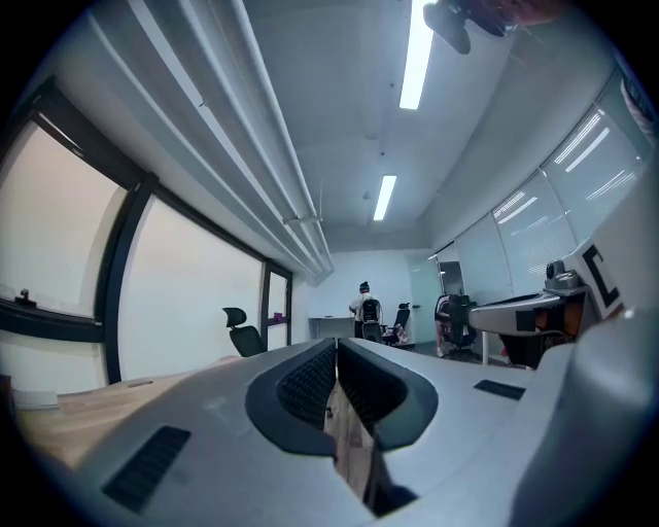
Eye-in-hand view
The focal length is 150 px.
- the spot at pixel (385, 189) camera depth: 6.9 feet.
- the spot at pixel (385, 339) camera depth: 8.9 feet.
- the spot at pixel (461, 171) camera depth: 6.7 feet.
- the spot at pixel (336, 329) camera depth: 10.6 feet.
- the spot at pixel (302, 225) camera depth: 5.5 feet.
